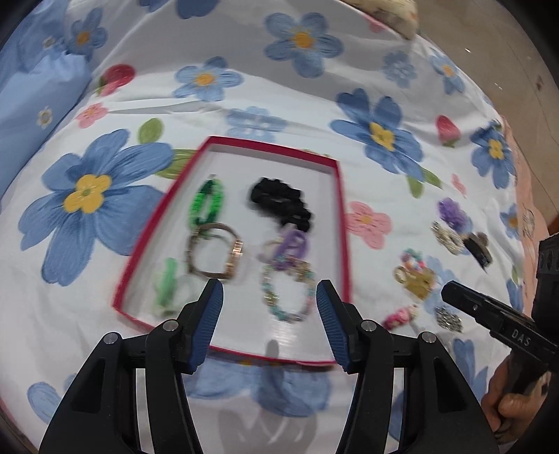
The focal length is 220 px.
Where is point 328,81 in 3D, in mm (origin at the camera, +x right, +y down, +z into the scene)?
(132, -333, 390)

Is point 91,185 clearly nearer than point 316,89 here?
Yes

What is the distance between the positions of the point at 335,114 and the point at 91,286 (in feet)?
1.74

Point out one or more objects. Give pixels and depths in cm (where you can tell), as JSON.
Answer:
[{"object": "black clip", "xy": [478, 249]}, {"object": "pastel bead bracelet", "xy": [288, 297]}, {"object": "gold watch", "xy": [216, 255], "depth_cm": 22.2}, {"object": "black scrunchie", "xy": [279, 202], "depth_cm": 25.8}, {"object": "purple band", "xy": [290, 244]}, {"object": "red-rimmed white tray", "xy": [340, 225], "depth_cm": 25.2}]

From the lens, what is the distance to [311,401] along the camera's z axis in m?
0.14

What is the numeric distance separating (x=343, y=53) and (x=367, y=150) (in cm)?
24.5

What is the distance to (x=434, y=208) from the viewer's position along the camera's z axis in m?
0.35

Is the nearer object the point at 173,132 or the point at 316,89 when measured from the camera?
the point at 173,132

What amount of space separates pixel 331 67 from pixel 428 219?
1.250 ft

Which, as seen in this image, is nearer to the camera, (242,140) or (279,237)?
(279,237)

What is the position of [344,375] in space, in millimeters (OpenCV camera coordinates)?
(68, 133, 155)

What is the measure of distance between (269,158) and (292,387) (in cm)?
30.6

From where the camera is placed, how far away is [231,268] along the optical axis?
0.21 meters

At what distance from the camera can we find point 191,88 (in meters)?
0.35

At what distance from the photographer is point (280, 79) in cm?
38.3

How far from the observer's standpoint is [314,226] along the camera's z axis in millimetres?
264

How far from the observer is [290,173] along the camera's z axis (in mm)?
317

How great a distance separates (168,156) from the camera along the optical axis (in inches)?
11.27
